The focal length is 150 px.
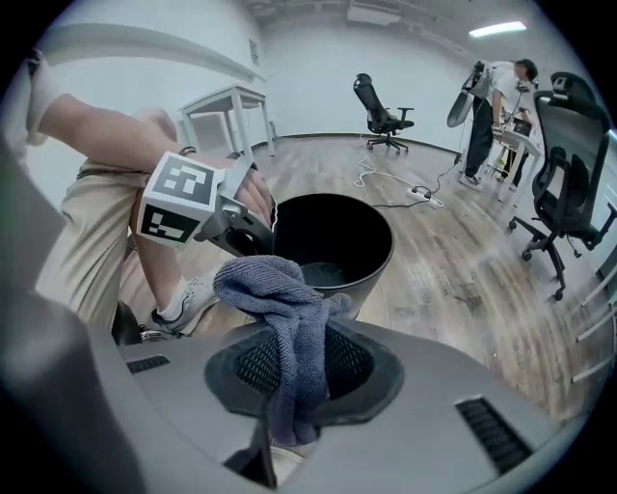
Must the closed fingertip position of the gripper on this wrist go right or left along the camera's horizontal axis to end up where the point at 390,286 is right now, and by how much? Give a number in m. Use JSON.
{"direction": "right", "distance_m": 0.270}

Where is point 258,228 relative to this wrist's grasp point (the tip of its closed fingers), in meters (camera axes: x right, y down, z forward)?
(-0.054, -0.074, 0.077)

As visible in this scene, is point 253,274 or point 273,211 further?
point 273,211

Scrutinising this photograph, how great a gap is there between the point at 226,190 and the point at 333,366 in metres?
0.187

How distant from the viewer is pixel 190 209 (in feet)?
0.357

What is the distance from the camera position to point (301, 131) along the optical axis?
9.707 feet

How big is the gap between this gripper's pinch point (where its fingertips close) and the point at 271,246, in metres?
0.128

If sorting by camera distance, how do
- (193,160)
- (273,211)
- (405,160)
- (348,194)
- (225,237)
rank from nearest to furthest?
(193,160), (225,237), (273,211), (348,194), (405,160)

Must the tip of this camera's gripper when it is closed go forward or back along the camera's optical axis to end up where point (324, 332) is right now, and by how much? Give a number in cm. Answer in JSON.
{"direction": "back", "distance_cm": 2.0}

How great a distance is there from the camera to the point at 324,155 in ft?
5.136

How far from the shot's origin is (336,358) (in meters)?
0.077

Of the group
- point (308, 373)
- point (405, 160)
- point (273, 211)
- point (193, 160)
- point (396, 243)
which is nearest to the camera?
point (308, 373)

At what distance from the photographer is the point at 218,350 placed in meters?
0.051

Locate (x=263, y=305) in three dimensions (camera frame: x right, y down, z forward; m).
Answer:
(-0.026, 0.038, 0.085)

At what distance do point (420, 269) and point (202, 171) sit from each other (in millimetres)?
621

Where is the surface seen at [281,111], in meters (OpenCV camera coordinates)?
(-0.577, -3.071, 2.652)

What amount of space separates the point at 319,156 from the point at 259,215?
1.700 m

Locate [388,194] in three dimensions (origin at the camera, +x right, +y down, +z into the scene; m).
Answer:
(0.518, -0.316, 0.825)

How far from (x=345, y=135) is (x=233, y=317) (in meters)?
4.030

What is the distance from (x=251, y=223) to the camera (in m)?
0.178

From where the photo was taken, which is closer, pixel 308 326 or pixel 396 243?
pixel 308 326

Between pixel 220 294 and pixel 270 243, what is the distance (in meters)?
0.128

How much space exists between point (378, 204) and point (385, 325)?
24.97 inches

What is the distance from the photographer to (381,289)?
1.317 ft

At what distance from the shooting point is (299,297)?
9.2cm

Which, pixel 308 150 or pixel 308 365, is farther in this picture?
pixel 308 150

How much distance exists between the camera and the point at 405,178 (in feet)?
3.316
